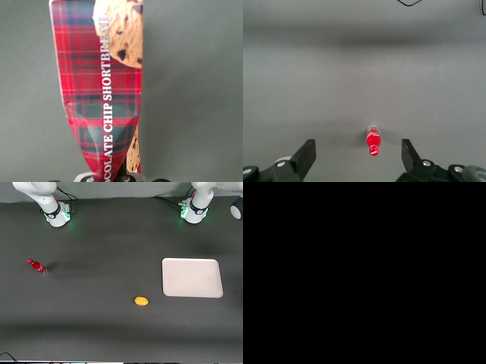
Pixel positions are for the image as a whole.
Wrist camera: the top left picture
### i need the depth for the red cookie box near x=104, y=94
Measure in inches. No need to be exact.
4 inches.

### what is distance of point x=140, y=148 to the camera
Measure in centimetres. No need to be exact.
27 centimetres.

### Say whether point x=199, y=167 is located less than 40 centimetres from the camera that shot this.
Yes.

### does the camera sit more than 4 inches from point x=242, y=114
Yes.

